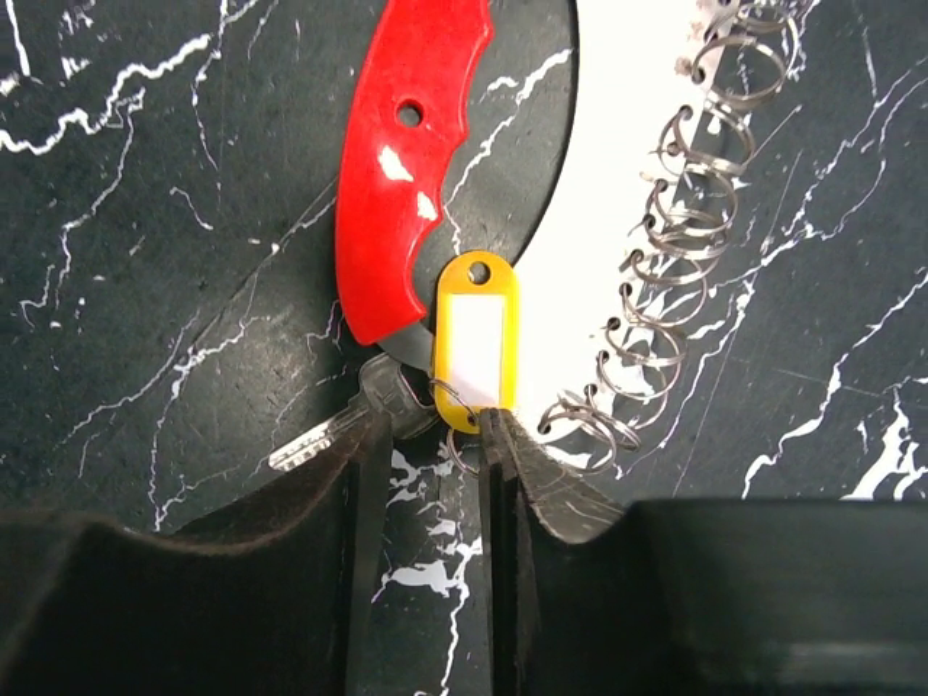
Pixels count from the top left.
| the yellow tag @ 473,341 width, estimated | 23 millimetres |
| depth reading for the curved red fob @ 399,174 | 140 millimetres |
| the yellow tag @ 473,341 maximum length | 49 millimetres |
